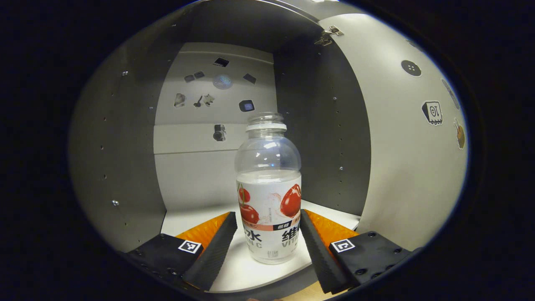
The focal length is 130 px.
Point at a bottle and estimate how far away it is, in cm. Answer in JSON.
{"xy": [269, 196], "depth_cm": 10.1}
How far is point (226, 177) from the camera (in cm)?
33.2
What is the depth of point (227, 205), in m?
0.329
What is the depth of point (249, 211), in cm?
10.6
